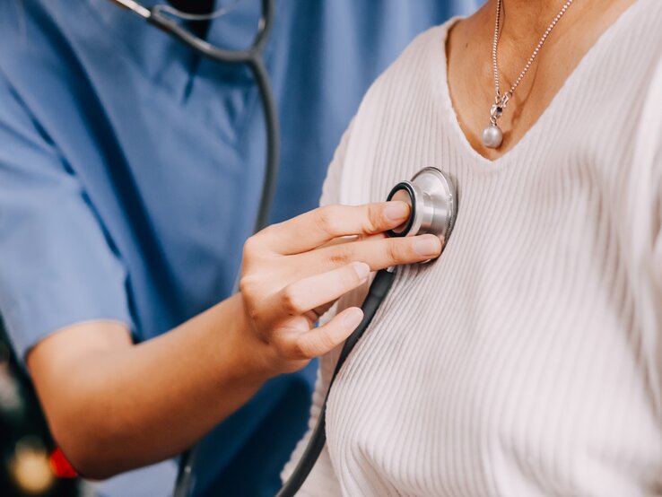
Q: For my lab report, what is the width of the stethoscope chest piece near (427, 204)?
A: 3.8 centimetres
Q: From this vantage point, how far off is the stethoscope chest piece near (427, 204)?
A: 56.0 centimetres
